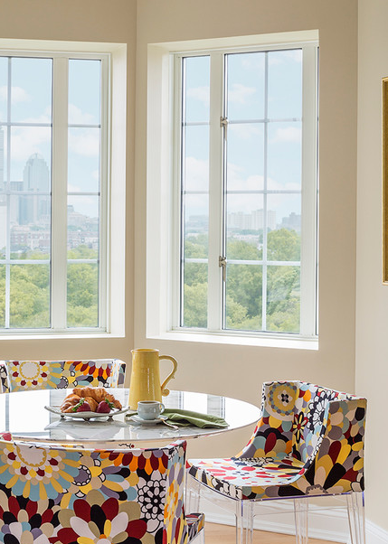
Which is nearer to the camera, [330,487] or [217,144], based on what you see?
[330,487]

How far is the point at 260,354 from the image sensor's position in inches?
172

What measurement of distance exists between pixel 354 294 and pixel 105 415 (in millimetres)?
1649

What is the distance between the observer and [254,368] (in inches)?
173

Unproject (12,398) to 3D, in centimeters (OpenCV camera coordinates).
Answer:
(-67, 47, 338)

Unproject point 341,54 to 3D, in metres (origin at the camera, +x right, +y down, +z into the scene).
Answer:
(0.67, -0.98, 4.22)

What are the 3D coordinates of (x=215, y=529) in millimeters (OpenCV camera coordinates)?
(104, 1233, 4352)

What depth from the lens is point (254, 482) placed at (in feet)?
10.9

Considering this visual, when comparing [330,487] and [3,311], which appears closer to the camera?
[330,487]

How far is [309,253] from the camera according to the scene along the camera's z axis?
4469 mm

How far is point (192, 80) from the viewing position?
474 cm

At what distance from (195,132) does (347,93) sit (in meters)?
0.86

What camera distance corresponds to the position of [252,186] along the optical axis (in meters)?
4.58

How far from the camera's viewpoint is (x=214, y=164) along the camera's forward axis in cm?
465

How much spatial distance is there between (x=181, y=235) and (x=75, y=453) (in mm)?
2498

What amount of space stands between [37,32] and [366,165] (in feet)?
5.64

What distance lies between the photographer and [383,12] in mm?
3954

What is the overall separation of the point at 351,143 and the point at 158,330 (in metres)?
1.34

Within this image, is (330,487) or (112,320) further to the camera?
(112,320)

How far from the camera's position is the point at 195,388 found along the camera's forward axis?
4.52m

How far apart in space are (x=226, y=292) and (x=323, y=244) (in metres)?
0.63
